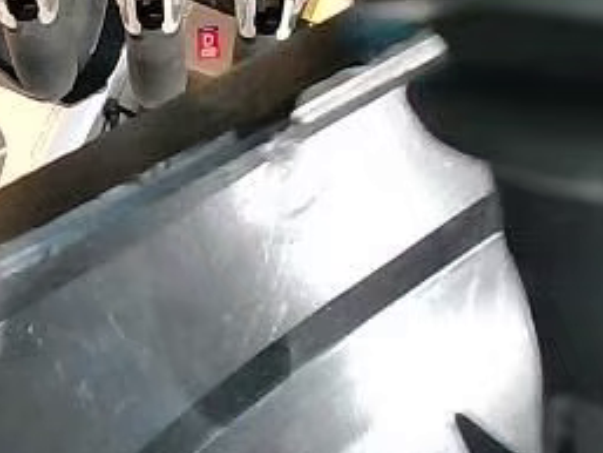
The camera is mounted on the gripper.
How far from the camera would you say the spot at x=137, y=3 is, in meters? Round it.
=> 0.16
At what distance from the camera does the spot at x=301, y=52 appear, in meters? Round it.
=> 0.10
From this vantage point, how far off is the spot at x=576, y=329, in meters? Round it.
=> 0.06
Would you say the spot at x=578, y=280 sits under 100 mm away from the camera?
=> Yes
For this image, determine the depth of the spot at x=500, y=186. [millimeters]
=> 64
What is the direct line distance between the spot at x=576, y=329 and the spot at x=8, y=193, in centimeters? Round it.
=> 7
